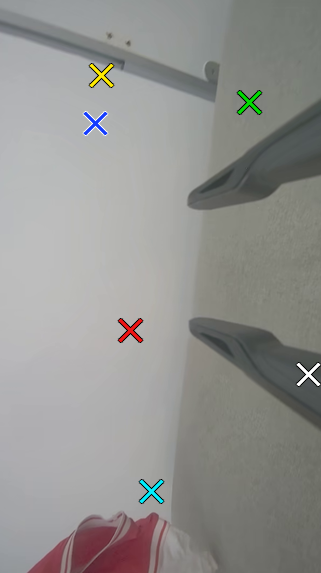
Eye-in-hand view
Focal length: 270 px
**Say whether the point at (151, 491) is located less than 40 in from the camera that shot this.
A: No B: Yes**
B

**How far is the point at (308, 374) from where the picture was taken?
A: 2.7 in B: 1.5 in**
A

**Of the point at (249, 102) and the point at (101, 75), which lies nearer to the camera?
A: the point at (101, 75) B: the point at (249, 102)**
B

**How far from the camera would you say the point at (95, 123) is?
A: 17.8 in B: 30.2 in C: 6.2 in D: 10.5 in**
A

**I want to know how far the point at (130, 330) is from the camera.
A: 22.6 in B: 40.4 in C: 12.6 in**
A

